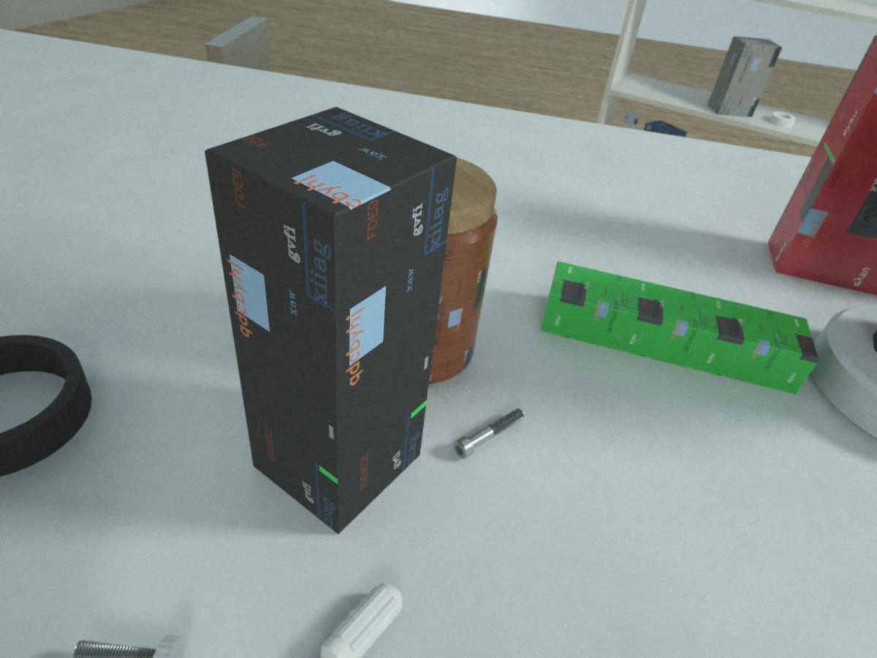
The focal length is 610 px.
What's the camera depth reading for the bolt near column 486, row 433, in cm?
I'd say 37.3 centimetres.
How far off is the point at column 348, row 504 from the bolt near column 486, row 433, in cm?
Estimated: 9.9 centimetres.
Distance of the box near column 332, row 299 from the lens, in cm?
It's about 22.3 centimetres away.
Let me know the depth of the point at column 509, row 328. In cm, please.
Somewhere near 46.9 centimetres.
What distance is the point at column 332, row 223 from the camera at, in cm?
It's 20.2 centimetres away.
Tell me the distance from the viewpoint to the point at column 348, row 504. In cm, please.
Estimated at 31.5 centimetres.
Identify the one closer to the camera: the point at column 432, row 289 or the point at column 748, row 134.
The point at column 432, row 289, by the look of it.
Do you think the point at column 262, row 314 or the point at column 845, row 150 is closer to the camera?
The point at column 262, row 314 is closest.
